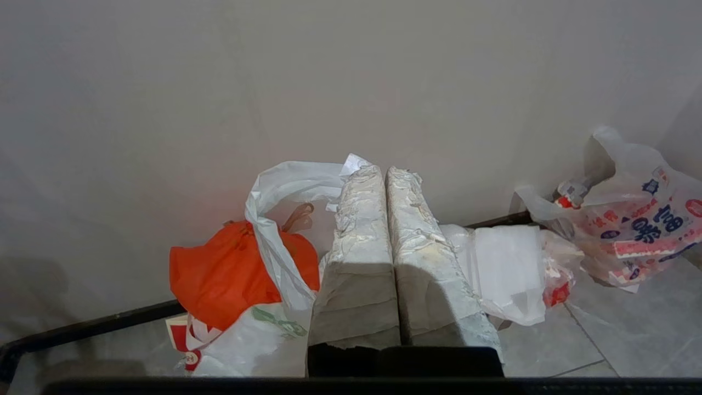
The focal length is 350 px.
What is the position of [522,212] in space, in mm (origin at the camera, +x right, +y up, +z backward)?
(461, -32, -954)

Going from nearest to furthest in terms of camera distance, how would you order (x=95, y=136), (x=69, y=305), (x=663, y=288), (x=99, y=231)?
(x=95, y=136) → (x=99, y=231) → (x=69, y=305) → (x=663, y=288)

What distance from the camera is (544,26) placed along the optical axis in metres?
0.581

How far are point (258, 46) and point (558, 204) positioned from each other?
0.741m

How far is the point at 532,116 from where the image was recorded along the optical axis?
2.348ft

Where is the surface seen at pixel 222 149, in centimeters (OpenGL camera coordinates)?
(-21.3, 8.5, -58.6)

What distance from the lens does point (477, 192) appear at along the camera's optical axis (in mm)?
843

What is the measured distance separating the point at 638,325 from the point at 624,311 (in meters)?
0.034

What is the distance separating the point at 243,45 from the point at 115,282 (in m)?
0.571

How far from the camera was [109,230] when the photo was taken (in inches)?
25.19

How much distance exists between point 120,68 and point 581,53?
2.459 ft

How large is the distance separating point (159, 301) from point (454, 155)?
0.738 metres

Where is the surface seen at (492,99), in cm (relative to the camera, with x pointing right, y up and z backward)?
(26.2, 19.0, -65.8)

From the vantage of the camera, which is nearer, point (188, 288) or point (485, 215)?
point (188, 288)

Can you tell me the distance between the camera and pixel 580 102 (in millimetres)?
723

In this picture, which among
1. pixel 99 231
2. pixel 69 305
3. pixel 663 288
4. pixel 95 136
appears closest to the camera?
pixel 95 136

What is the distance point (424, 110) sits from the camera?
0.638m

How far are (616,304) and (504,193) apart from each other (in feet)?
1.137

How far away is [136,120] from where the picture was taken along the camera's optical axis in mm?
517

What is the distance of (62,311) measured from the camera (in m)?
0.757

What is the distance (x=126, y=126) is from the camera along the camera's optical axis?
20.39 inches

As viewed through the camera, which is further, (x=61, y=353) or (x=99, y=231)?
(x=61, y=353)

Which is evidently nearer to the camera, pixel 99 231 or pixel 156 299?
pixel 99 231
